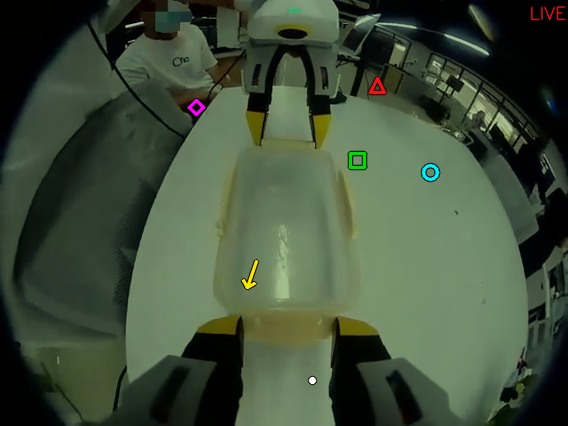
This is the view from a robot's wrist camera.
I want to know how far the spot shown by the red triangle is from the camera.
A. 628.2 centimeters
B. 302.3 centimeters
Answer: B.
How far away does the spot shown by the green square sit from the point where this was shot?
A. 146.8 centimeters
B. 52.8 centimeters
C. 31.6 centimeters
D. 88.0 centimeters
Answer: C.
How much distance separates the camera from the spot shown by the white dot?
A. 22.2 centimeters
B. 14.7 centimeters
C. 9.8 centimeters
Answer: B.
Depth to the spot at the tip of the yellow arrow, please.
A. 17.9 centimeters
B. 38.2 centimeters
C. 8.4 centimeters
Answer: A.
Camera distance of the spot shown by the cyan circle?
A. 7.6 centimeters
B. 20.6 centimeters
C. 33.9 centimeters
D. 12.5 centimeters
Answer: C.
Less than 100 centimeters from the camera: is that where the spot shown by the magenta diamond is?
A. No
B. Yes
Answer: B.
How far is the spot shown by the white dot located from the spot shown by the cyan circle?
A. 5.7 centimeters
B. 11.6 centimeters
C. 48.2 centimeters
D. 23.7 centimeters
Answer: C.
